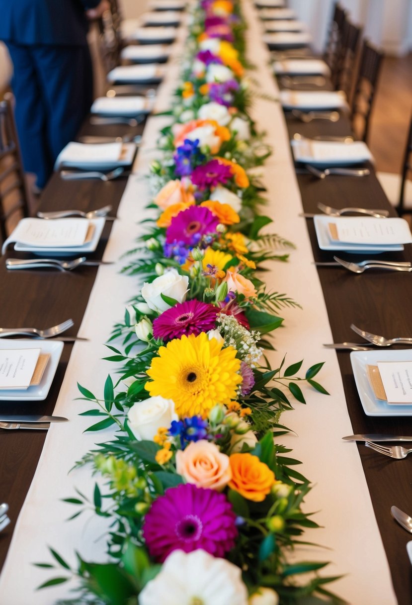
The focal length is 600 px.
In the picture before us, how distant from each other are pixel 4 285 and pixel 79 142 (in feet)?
3.75

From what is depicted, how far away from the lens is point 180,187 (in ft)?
5.83

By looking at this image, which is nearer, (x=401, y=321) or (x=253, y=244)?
(x=401, y=321)

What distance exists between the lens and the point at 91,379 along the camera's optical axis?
1354 millimetres

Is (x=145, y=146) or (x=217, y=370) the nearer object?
(x=217, y=370)

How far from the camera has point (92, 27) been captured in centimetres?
822

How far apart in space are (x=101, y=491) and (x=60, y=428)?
0.68ft

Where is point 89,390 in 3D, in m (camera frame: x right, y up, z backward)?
(-0.25, -0.19, -1.28)

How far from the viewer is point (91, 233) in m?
1.90

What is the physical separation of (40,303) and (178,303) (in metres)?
0.54

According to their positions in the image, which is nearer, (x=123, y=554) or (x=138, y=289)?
(x=123, y=554)

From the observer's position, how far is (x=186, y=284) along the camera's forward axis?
126cm

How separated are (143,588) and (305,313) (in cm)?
97

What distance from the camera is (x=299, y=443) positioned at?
3.91 ft

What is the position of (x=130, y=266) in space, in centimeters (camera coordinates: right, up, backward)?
(-21, 10, -171)

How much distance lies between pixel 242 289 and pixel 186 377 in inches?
12.2

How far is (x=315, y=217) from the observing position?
196 cm

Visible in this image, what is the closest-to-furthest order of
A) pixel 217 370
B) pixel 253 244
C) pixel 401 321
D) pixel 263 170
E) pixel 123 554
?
1. pixel 123 554
2. pixel 217 370
3. pixel 401 321
4. pixel 253 244
5. pixel 263 170

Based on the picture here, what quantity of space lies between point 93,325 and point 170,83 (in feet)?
7.79

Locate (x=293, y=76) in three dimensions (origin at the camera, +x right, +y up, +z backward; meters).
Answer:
(0.54, 1.39, -3.70)

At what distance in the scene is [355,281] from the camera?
1.71 metres

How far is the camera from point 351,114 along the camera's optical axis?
354 cm

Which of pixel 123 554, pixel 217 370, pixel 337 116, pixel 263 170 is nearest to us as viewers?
pixel 123 554
